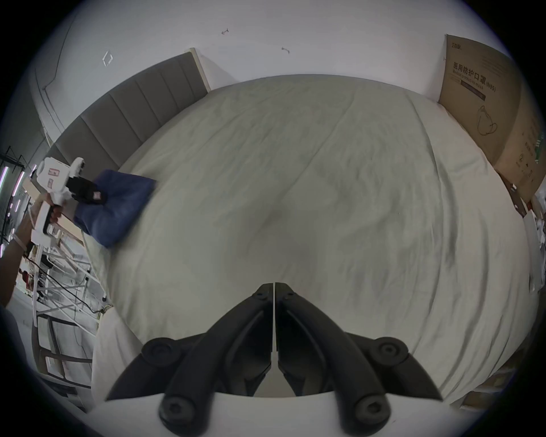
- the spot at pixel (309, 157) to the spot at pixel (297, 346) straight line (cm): 24.3
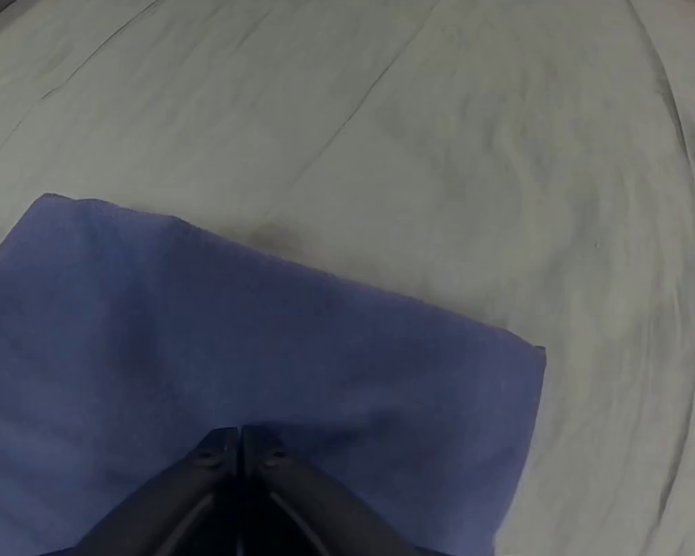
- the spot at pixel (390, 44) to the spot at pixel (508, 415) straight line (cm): 23.9
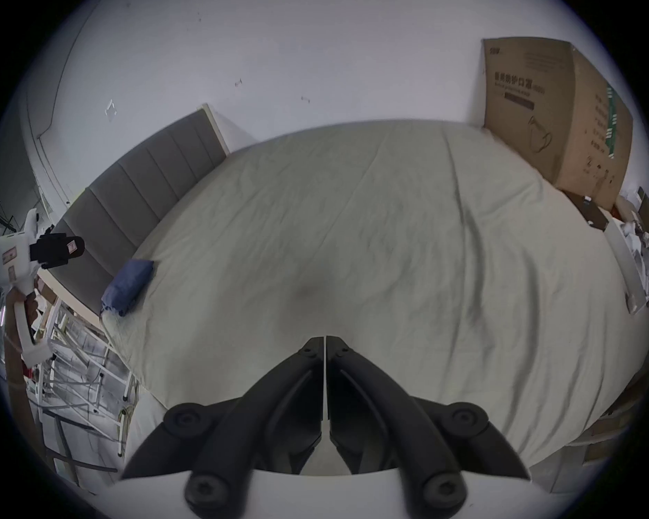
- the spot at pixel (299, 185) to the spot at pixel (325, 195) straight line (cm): 9.6
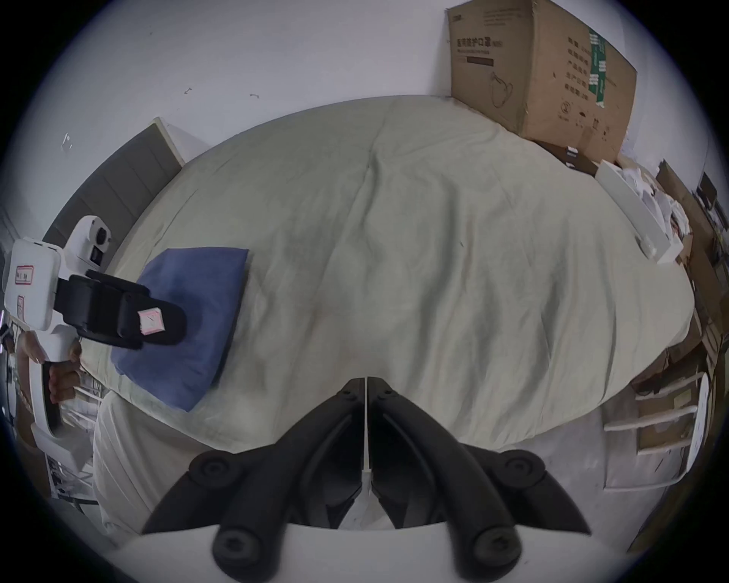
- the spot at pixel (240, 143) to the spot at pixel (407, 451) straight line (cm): 95.8
